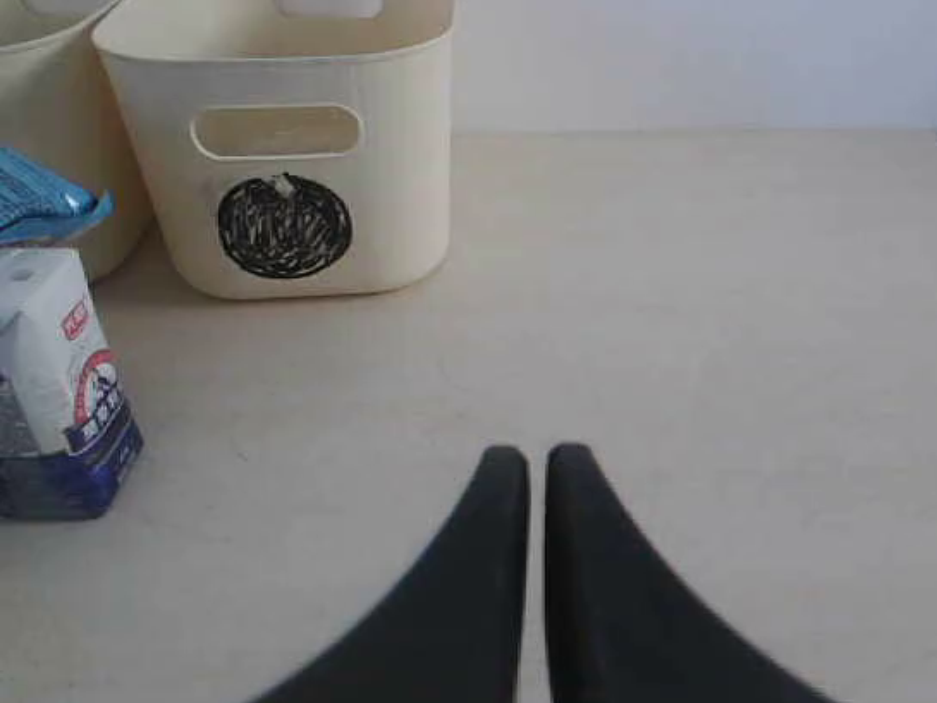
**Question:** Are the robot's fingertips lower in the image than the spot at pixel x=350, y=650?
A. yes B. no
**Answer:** B

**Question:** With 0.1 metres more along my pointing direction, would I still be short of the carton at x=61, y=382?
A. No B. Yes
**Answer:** B

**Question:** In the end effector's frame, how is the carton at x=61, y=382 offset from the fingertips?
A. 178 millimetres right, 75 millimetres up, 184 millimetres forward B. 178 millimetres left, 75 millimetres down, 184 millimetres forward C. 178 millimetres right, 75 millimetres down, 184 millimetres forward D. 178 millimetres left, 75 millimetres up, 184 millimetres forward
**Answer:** B

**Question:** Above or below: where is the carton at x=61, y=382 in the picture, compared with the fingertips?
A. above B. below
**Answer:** A

